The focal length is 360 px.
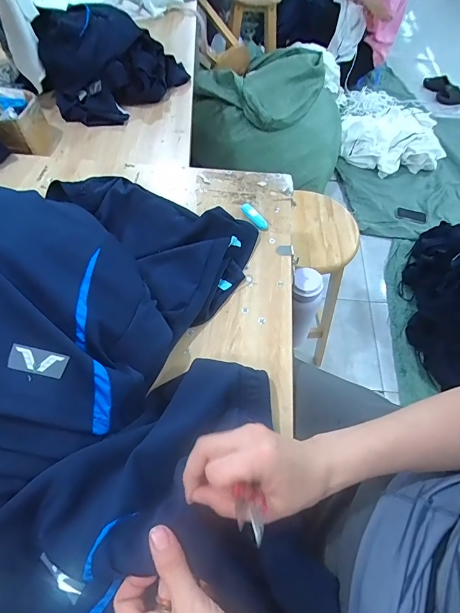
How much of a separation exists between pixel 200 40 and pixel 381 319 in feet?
4.24

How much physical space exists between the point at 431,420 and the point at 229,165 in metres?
1.41

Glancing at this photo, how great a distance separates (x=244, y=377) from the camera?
1.514 ft

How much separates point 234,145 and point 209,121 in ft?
0.44

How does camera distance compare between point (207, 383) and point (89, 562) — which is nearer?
point (89, 562)

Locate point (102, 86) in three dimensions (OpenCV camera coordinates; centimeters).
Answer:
(-30.1, -52.1, 84.7)

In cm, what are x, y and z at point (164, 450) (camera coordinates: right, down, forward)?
(-7.0, 15.3, 38.2)

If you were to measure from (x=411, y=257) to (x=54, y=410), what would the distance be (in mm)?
1614

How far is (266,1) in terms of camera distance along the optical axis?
1.52 meters

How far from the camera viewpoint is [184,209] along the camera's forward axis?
653mm

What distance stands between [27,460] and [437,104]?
102.19 inches

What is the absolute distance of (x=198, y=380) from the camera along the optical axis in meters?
0.45

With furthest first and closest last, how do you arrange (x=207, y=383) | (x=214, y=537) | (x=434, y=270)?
1. (x=434, y=270)
2. (x=207, y=383)
3. (x=214, y=537)

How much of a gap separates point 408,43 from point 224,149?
1595 millimetres

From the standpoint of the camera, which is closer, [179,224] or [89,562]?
[89,562]

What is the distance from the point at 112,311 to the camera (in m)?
0.41

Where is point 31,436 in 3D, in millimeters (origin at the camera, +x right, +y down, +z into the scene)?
(-199, 130, 359)

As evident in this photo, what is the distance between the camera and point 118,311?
0.42 meters

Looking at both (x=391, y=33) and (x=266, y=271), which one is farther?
(x=391, y=33)

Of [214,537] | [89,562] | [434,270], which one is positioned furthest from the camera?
[434,270]

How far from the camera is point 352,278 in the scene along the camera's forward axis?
1531 millimetres

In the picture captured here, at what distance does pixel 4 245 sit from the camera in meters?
0.40

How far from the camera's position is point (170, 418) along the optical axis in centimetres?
41.3
